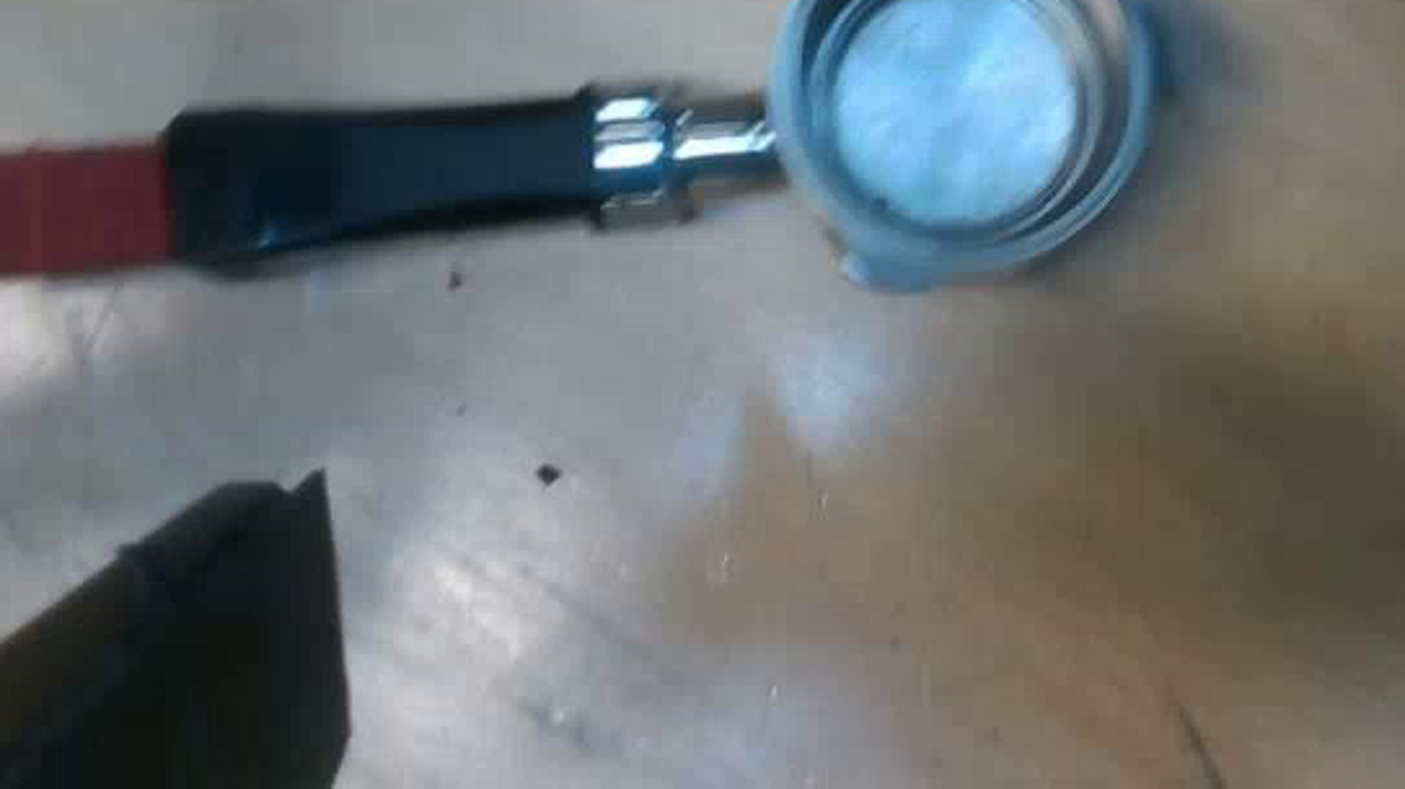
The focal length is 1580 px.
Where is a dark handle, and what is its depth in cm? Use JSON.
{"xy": [267, 182], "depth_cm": 26.0}
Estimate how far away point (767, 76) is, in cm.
28.7
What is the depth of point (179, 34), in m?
0.294
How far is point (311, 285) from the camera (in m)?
0.287
